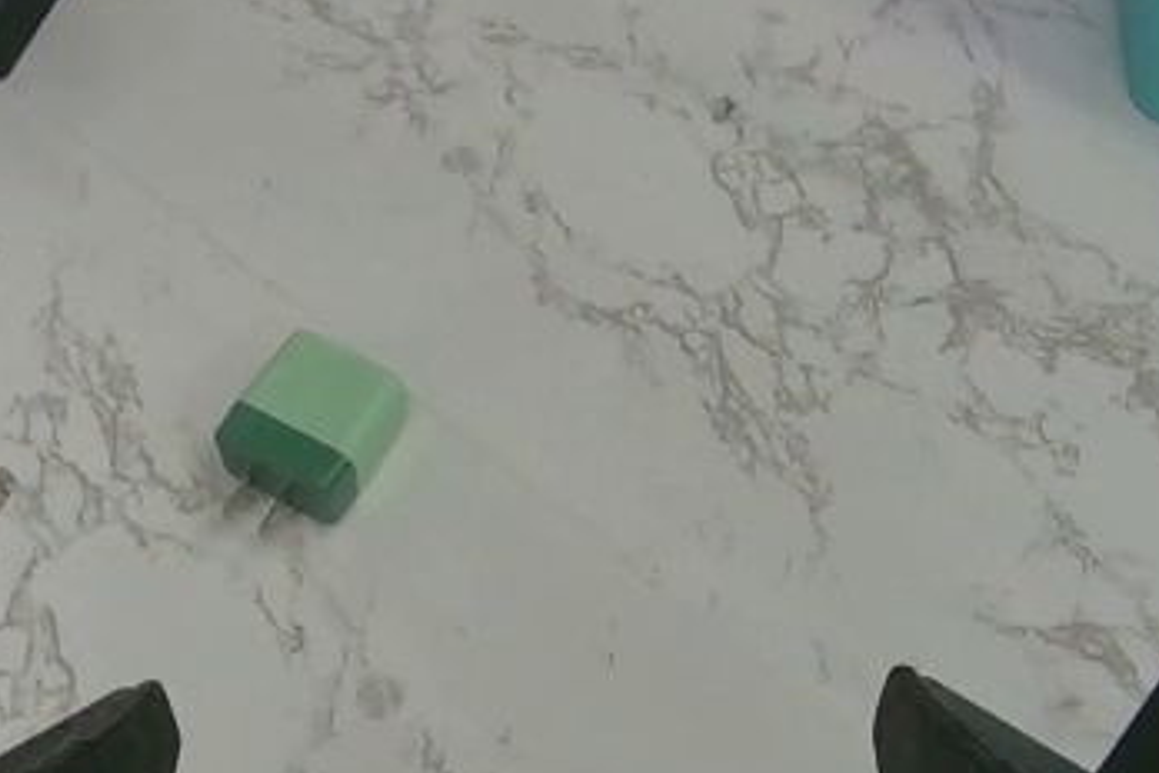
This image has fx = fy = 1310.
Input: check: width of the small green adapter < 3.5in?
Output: yes
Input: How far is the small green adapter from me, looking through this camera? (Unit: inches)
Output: approx. 14.8in
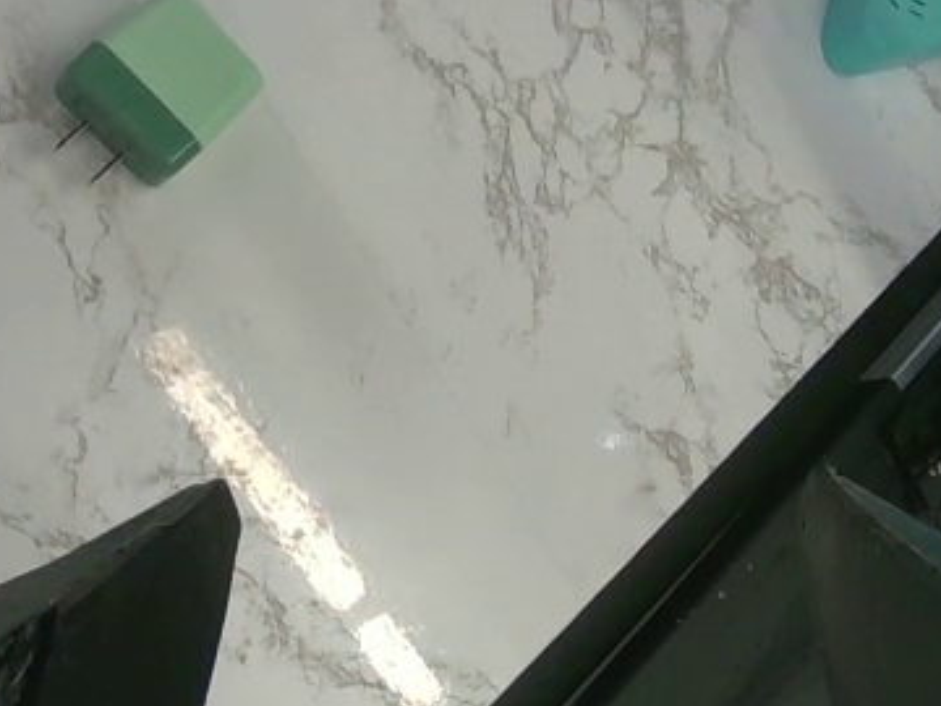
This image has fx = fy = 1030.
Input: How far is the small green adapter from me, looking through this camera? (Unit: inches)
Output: approx. 11.6in
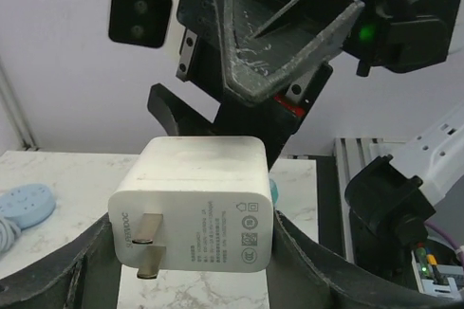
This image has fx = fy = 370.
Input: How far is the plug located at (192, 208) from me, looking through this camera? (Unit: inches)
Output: approx. 4.7in
